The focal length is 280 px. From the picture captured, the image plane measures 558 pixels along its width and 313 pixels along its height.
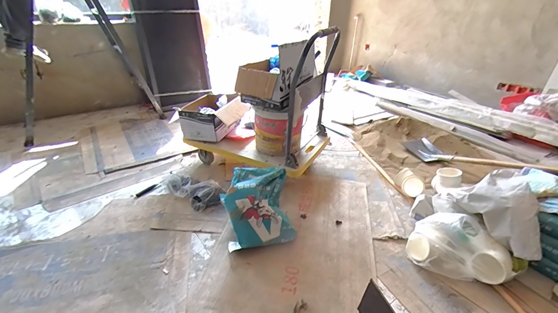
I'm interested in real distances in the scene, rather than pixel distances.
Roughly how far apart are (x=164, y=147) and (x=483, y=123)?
2.599 metres

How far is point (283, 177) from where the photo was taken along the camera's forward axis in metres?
1.410

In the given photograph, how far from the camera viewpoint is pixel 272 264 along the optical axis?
1.209 m

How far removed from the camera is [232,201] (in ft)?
4.029

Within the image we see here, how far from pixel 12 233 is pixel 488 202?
6.979 ft

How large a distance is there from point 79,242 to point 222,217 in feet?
2.141

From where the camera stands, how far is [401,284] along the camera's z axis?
1.143m

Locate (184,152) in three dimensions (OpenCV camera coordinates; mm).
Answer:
(-674, -32, 2024)

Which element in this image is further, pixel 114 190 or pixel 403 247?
pixel 114 190

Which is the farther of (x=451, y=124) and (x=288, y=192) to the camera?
(x=451, y=124)

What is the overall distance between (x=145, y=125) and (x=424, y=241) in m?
2.322

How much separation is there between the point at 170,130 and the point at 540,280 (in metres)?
2.409

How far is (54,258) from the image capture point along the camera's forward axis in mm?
1214

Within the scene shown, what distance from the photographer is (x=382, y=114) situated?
2.730 metres

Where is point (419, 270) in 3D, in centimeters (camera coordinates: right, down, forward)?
(59.8, 48.6, 120.6)

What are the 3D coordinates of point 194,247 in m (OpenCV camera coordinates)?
(-0.387, 0.417, 1.298)

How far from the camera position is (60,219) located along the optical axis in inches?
56.15

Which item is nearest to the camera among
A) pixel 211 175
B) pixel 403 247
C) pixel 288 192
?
pixel 403 247

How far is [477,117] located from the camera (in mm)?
2427

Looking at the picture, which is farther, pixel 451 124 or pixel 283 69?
pixel 451 124

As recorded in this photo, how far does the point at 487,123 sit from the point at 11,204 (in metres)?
3.343

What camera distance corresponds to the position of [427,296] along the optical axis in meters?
1.099

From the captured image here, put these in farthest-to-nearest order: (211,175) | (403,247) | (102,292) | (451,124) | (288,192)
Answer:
(451,124) > (211,175) > (288,192) > (403,247) > (102,292)
